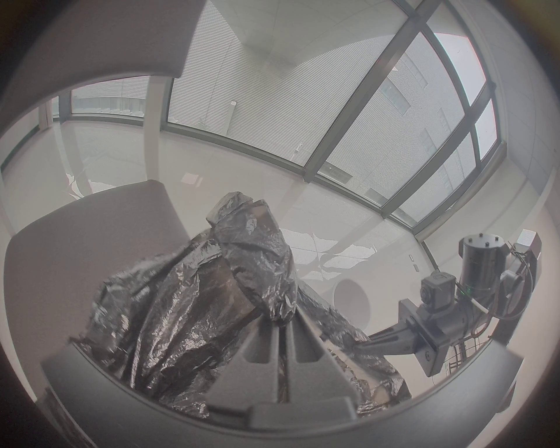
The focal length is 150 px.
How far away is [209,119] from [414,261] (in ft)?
9.587

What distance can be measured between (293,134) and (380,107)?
2.722ft

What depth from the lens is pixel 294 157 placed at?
1364 mm

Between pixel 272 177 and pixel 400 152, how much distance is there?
1441 millimetres

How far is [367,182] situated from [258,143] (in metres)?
1.295

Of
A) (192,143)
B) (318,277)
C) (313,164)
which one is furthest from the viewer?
(313,164)

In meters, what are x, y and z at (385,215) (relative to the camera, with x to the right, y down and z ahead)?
(1.530, -0.152, 1.924)

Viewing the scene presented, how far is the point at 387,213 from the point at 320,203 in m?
1.347

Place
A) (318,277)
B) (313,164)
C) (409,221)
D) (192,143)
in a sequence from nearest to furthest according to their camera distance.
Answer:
1. (318,277)
2. (192,143)
3. (313,164)
4. (409,221)

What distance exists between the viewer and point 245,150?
1.210 metres

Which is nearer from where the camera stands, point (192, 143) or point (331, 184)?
point (192, 143)

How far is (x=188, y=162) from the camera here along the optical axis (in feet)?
2.858

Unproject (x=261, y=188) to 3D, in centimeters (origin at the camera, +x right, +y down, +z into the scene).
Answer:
(-13.3, -26.0, 103.7)

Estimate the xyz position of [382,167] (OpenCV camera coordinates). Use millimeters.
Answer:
(1150, -654, 1423)

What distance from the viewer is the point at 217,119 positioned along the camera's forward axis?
1.025 meters

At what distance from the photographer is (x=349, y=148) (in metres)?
1.259

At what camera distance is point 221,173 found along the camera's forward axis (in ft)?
3.114

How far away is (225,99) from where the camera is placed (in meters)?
0.909

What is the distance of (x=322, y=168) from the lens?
1.423 m

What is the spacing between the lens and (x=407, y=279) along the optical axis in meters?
1.274

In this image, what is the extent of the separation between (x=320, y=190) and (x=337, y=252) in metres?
0.681

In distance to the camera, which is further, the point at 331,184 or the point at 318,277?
the point at 331,184

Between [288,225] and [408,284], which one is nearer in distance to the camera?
[288,225]
